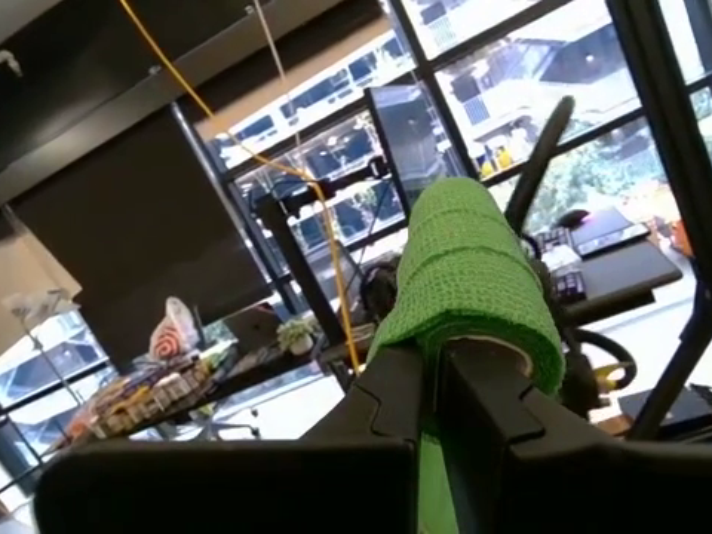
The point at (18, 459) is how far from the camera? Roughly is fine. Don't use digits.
Four hundred seventeen centimetres
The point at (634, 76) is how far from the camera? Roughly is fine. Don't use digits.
Fifty centimetres
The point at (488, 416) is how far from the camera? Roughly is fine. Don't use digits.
Seven centimetres
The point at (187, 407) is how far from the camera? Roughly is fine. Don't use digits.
Two hundred twenty-two centimetres
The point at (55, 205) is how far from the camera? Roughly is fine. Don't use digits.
Three hundred seventy-one centimetres
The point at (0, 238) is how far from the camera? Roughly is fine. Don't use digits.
Three hundred eighty-two centimetres
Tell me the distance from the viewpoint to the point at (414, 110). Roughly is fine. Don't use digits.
One hundred twenty-five centimetres
